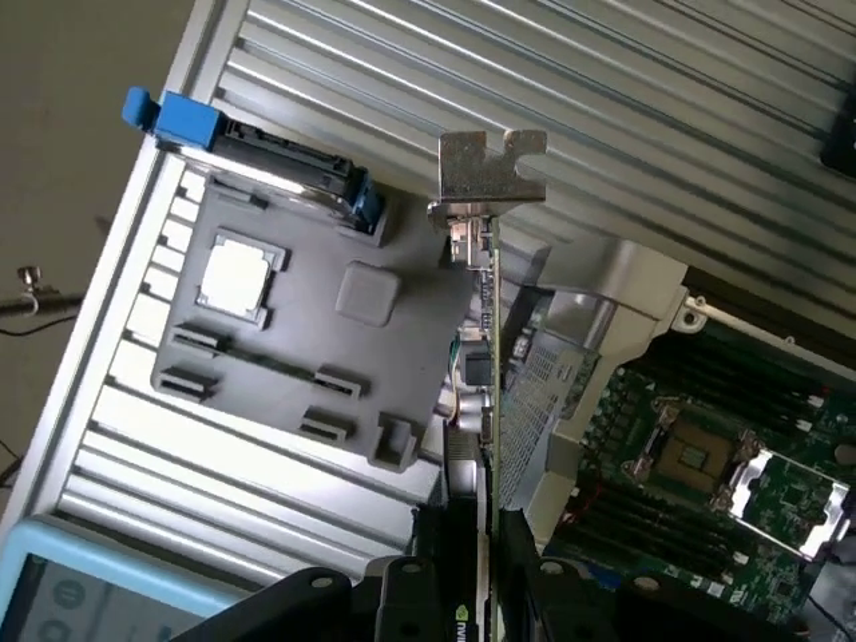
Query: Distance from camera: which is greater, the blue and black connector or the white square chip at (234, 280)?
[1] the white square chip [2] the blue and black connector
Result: 1
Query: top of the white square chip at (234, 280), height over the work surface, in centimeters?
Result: 2.1 centimeters
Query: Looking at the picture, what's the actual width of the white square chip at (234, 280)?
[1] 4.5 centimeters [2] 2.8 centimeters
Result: 1
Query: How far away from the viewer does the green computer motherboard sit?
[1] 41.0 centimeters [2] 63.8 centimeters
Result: 1
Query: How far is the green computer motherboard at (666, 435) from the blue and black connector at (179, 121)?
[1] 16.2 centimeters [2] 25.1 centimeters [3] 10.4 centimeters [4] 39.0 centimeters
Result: 4
